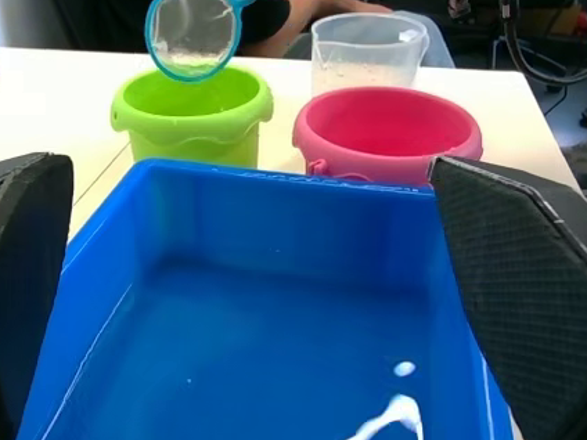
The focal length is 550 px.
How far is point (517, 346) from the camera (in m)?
0.072
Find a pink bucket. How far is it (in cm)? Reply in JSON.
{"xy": [371, 134], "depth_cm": 39.9}
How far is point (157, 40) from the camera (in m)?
0.397
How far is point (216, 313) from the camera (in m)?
0.322
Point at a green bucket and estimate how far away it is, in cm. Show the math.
Pixel: (205, 121)
Edges: (112, 108), (269, 119)
Size in pixels = sqrt((269 - 112)**2 + (119 - 108)**2) = 157 px
Actual size ~ 10.6 cm
Distance from the camera = focal length * actual size / size in pixels = 550 * 10.6 / 157 = 37.1 cm
